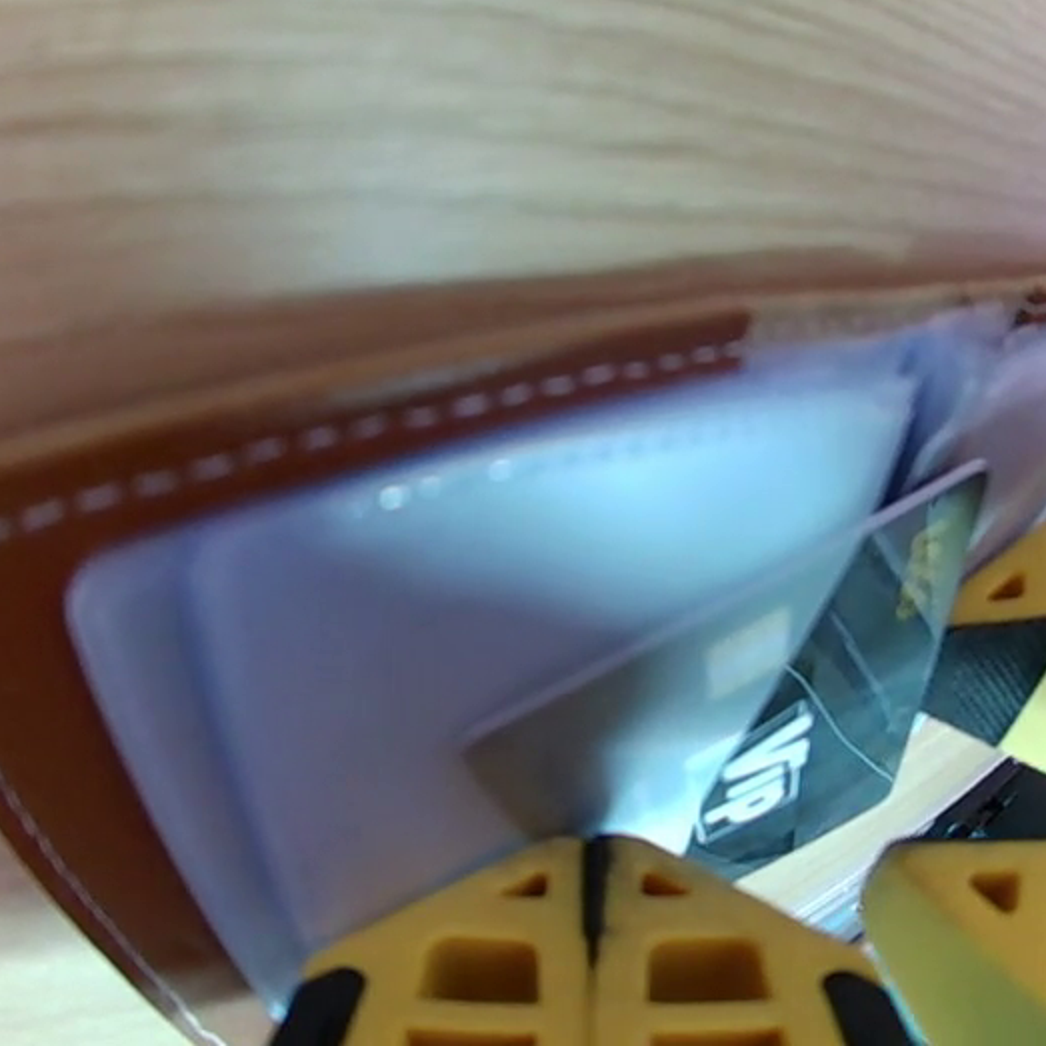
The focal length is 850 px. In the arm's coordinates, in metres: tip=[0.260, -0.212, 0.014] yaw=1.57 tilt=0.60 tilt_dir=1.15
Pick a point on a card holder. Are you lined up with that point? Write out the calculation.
Card holder: pixel (11, 573)
Where the gripper would land, going straight down: (555, 808)
Gap right in the image ≈ -0.035 m
Gap up in the image ≈ 0.065 m
Image right, in the arm's axes = (cos(yaw), sin(yaw)) = (cos(1.57), sin(1.57)) = (0.001, 1.000)
Image up, in the arm's axes = (-sin(yaw), cos(yaw)) = (-1.000, 0.001)
Move = gap right · image right + gap up · image up = -0.035 · (0.001, 1.000) + 0.065 · (-1.000, 0.001) = (-0.065, -0.035) m
New position = tip + move = (0.260, -0.212) + (-0.065, -0.035) = (0.195, -0.247) m
Distance to move = √((-0.065)² + (-0.035)²) = 0.074 m
Lined up (within 0.02 m)? 0.074 ≥ 0.02, so no
